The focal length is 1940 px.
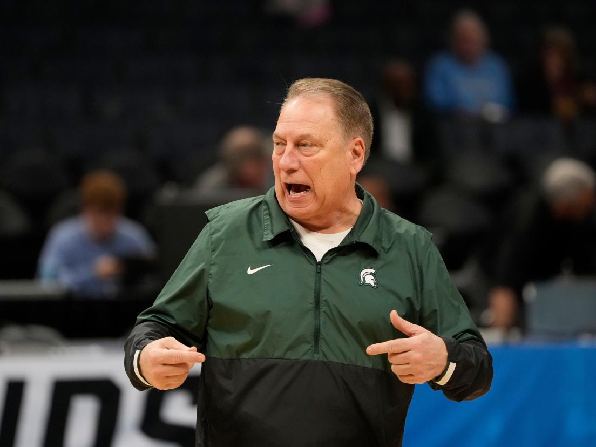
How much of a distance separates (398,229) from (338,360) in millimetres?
490

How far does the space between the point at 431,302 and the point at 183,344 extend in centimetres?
70

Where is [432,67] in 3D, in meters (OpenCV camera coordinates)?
(1.22, -1.41, 17.61)

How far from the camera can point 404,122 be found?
16.0m

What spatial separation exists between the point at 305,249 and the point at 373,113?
9926mm

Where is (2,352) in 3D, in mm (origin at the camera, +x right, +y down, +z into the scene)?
(-1301, 567, 8535)

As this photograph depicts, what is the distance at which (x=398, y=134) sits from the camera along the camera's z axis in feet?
53.3

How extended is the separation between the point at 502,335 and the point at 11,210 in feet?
17.6

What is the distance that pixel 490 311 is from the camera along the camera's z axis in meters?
12.2

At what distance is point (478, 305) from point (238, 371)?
814cm

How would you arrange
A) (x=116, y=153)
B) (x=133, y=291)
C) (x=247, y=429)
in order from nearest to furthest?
(x=247, y=429) → (x=133, y=291) → (x=116, y=153)

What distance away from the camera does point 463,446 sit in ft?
27.1

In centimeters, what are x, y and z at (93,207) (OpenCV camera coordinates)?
(-132, -11, 1248)

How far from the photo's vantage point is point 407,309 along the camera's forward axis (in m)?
4.84

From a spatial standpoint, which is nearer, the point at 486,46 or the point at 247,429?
the point at 247,429

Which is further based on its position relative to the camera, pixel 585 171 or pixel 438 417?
pixel 585 171

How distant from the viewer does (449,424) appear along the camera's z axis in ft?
27.0

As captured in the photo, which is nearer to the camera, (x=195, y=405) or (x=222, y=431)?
(x=222, y=431)

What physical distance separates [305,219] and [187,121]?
12.0 metres

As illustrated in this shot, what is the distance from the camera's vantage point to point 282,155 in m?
4.87

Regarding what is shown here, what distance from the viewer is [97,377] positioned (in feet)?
26.0

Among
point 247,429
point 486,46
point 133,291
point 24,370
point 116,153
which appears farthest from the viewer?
point 486,46

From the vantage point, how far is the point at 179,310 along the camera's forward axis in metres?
4.81
